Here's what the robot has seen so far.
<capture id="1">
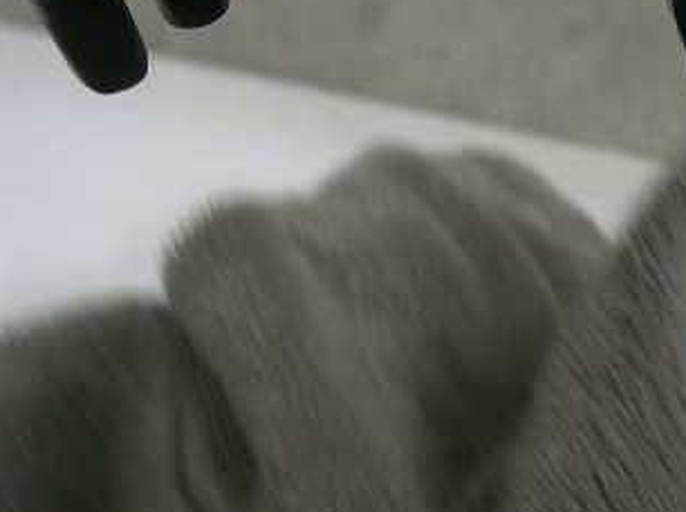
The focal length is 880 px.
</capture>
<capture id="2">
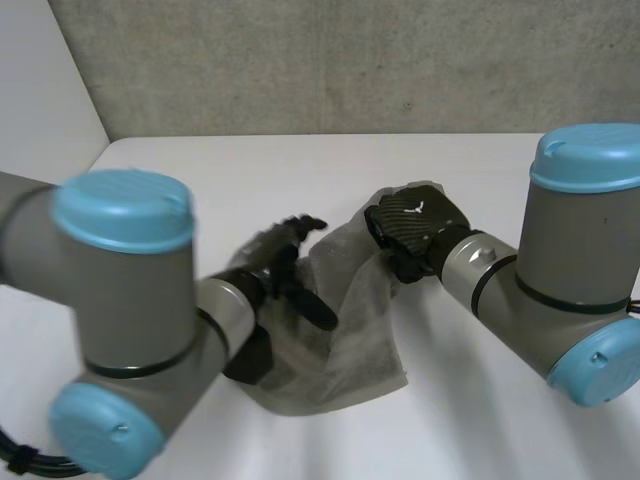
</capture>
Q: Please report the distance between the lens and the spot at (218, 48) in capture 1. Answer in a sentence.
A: The camera depth at the spot at (218, 48) in capture 1 is 74.2 cm.
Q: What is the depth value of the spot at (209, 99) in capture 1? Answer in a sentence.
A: The distance from the camera to the spot at (209, 99) in capture 1 is 64.9 cm.
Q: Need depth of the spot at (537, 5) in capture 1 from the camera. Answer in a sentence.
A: The estimated depth of the spot at (537, 5) in capture 1 from the camera is 79.8 cm.
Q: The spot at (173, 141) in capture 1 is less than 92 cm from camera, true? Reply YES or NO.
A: YES.
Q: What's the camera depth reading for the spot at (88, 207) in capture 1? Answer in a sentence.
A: From the look of it, the spot at (88, 207) in capture 1 is 42.4 cm from the camera.
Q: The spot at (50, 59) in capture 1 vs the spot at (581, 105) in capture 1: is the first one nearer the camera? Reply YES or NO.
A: YES.
